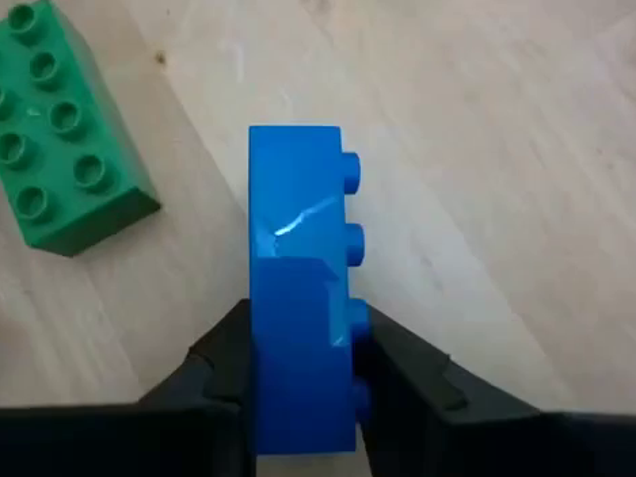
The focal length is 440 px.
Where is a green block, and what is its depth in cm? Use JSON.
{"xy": [71, 170], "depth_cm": 10.5}
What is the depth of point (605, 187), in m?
0.11
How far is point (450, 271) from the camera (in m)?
0.11
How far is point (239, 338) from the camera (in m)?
0.08
